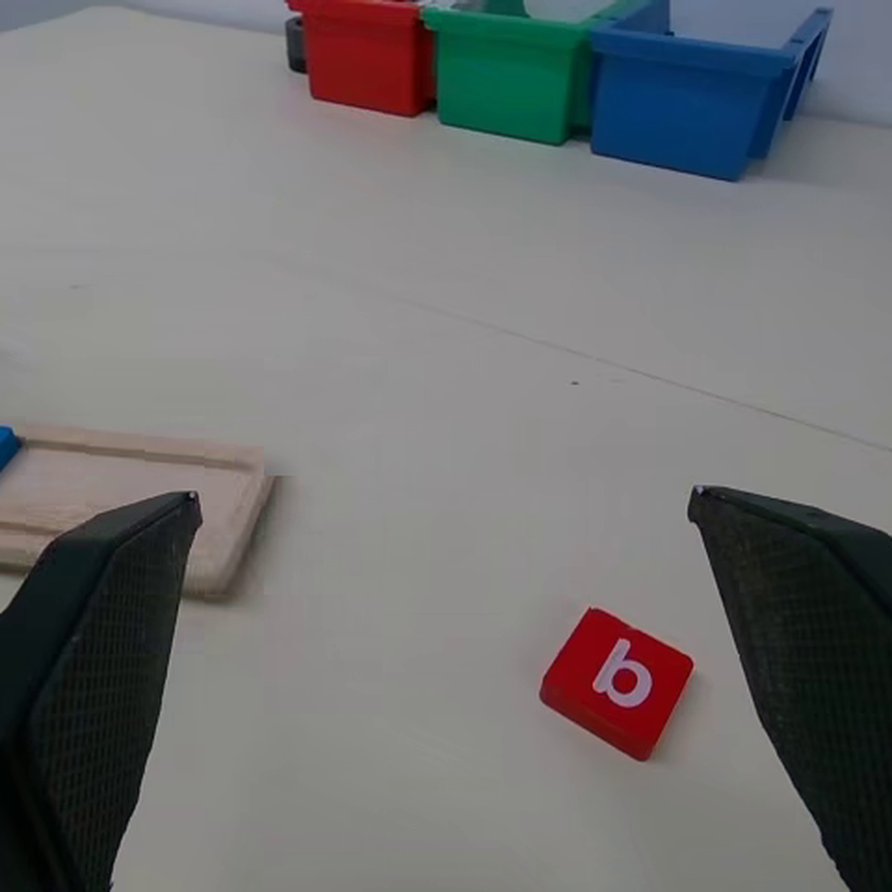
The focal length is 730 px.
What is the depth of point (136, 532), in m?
0.08
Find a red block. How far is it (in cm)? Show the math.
Position in the image: (616, 679)
Opposite edges: (560, 653), (671, 712)
Span in the image = sqrt((671 - 560)^2 + (712 - 653)^2) = 126 px
Physical span ≈ 3.1 cm
Distance = focal length * physical span / span in the image = 730 * 3.1 / 126 = 18.0 cm
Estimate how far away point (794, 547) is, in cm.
8.0
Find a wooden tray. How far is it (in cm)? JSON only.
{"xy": [71, 472], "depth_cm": 25.9}
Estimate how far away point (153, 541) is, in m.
0.09
